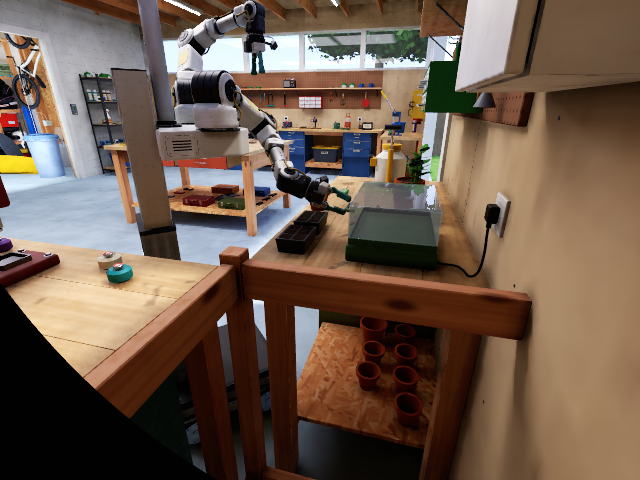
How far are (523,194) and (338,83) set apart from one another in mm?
6542

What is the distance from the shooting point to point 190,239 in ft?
11.034

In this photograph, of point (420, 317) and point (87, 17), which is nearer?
point (420, 317)

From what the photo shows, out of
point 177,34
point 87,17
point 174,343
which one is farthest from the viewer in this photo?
point 177,34

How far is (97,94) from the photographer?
6.273m

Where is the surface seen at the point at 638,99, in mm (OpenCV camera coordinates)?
(327, -144, 335)

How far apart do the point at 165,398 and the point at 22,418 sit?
1.172 m

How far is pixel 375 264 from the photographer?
0.881 metres

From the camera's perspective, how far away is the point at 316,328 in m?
2.023

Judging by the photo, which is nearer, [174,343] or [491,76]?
[491,76]

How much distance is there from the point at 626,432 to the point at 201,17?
328.90 inches

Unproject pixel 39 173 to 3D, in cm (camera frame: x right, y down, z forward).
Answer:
(-529.6, -125.6, 614.8)

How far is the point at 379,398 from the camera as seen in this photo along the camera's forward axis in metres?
1.249

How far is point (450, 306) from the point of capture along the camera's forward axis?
0.573m

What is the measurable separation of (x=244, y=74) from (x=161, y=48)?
662.2 cm

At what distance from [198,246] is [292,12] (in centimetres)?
536.6

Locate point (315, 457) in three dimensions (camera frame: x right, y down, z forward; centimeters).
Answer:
(-1.8, 85.4, 127.8)

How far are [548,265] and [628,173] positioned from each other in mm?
190

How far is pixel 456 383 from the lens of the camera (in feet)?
2.860

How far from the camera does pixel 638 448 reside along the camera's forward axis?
289mm

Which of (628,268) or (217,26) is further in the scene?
(217,26)

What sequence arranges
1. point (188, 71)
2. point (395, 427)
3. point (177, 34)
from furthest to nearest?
1. point (177, 34)
2. point (188, 71)
3. point (395, 427)

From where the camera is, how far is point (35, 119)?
281.23 inches
